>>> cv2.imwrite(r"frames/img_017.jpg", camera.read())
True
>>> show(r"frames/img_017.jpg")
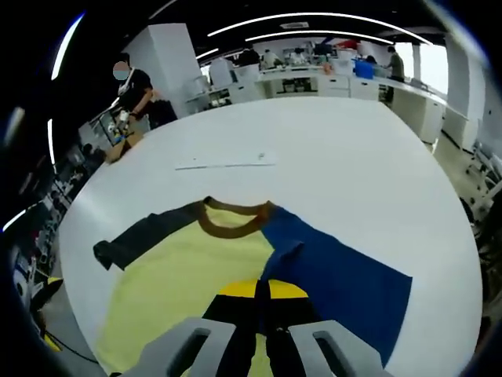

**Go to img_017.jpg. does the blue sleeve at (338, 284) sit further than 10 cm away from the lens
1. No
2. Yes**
2

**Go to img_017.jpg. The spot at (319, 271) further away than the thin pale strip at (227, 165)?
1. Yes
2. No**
2

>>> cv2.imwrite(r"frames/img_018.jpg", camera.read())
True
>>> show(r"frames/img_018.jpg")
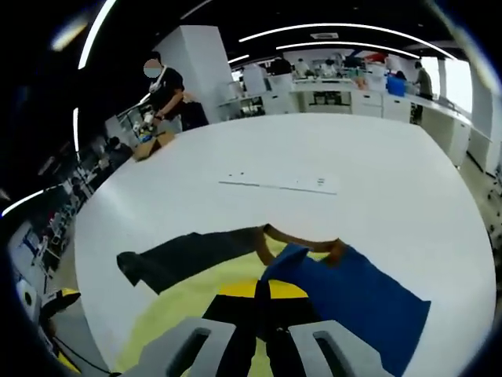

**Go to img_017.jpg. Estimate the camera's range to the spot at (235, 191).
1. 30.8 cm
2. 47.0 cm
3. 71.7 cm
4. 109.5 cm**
1

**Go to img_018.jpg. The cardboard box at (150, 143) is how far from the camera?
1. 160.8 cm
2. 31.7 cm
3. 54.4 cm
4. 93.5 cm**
4

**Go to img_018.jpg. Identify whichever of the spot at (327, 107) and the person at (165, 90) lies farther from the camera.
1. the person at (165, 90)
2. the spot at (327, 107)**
2

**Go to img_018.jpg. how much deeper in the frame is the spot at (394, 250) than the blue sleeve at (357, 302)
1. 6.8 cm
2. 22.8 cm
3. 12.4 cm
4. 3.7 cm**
4

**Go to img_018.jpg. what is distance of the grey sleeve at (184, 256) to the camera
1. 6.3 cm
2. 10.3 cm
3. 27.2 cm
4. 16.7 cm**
3

